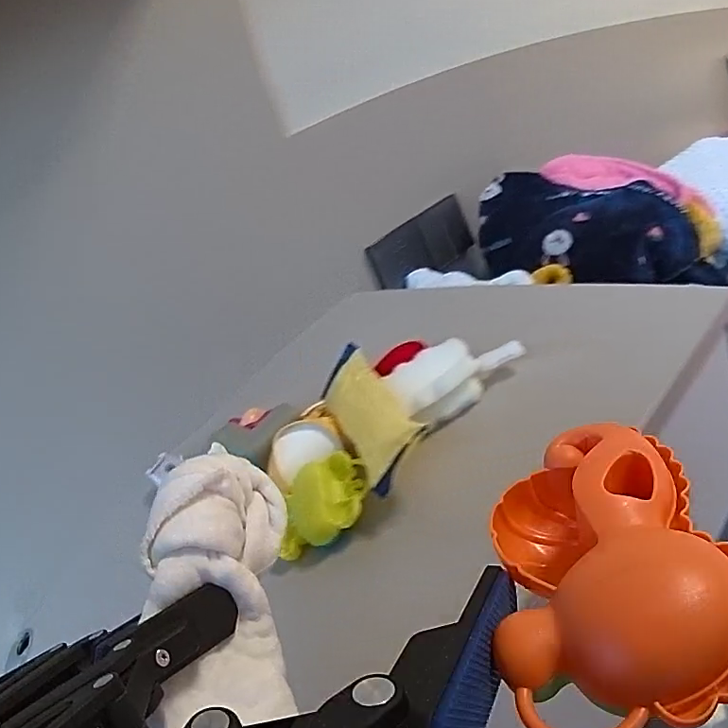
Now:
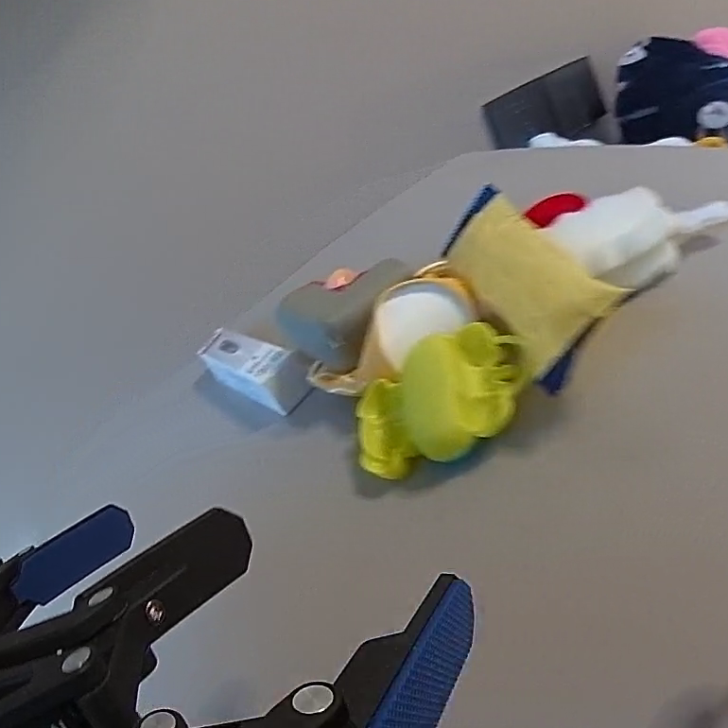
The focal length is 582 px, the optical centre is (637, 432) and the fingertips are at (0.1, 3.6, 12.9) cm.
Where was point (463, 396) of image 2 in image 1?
[330, 502]
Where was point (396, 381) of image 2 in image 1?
[289, 493]
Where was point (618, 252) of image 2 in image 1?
[432, 394]
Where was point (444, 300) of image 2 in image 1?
[319, 435]
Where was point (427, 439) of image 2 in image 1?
[309, 532]
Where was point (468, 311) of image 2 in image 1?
[335, 442]
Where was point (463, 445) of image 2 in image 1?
[332, 534]
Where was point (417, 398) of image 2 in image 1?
[301, 506]
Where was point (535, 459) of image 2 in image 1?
[378, 542]
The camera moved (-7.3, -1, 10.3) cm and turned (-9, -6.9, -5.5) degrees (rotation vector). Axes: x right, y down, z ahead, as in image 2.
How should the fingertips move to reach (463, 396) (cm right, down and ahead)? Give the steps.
Same point in image 1: (330, 502)
Lens distortion: too large to triangulate
Depth by eye: about 21.2 cm
Right of the camera: about -6.5 cm
Down from the camera: about -1.3 cm
From the fingertips = (right, down, depth) - fingertips = (-6.5, -1.3, 21.2) - (0.1, 3.6, 12.9) = (-6.6, -4.9, 8.3) cm
Is that point where the fingertips would close? no
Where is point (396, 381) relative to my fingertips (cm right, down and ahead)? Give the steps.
Same point in image 1: (289, 493)
Lens distortion: too large to triangulate
Depth by eye: about 23.5 cm
Right of the camera: about -10.4 cm
Down from the camera: about -2.2 cm
From the fingertips = (right, down, depth) - fingertips = (-10.4, -2.2, 23.5) - (0.1, 3.6, 12.9) = (-10.5, -5.8, 10.6) cm
Is that point where the fingertips would close? no
